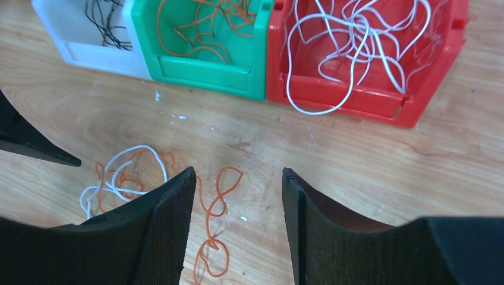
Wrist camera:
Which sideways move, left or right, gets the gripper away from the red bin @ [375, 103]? left
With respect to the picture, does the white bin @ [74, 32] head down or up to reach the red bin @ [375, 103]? down
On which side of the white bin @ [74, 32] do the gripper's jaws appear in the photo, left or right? right
